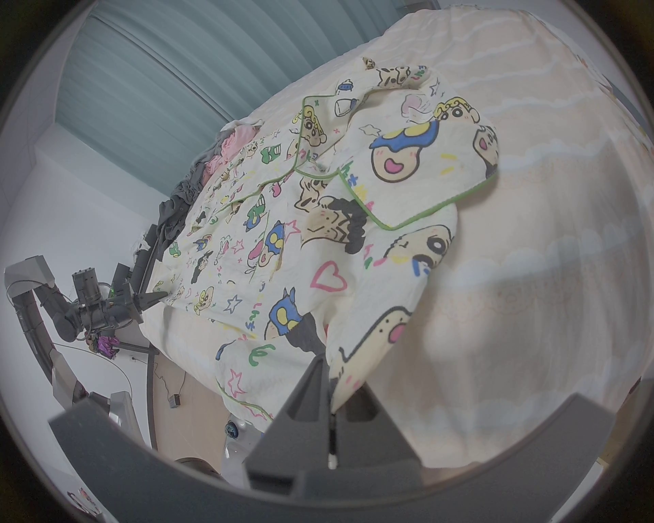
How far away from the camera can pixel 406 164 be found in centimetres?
9.4

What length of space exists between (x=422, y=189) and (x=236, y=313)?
0.618ft

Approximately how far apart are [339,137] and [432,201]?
0.554 ft

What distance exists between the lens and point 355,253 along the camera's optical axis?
10.6 cm

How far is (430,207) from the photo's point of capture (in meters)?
0.09

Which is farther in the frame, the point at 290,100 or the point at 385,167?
the point at 290,100

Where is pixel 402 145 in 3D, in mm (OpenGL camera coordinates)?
(47, 72, -92)

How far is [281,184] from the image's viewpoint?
0.20m

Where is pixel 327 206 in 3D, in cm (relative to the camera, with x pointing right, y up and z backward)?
(0.0, 3.7, -11.4)

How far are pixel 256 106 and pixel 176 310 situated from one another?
5.313 feet

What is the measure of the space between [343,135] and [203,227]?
300 mm

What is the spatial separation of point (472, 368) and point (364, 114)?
253 mm

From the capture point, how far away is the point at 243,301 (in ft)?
0.55

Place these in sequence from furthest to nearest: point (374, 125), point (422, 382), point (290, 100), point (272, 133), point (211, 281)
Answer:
point (290, 100) → point (272, 133) → point (211, 281) → point (374, 125) → point (422, 382)

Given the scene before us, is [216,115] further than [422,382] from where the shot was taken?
Yes

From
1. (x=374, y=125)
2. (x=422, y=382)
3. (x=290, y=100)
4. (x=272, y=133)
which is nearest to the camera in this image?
(x=422, y=382)

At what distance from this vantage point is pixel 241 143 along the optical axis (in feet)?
1.52

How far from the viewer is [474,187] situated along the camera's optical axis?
0.08 meters

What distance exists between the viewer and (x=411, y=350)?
83 millimetres

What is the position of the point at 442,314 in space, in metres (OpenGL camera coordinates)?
(0.062, -0.028, -0.082)

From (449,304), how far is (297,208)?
0.504 ft

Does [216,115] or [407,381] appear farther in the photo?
[216,115]

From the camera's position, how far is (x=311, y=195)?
170 millimetres
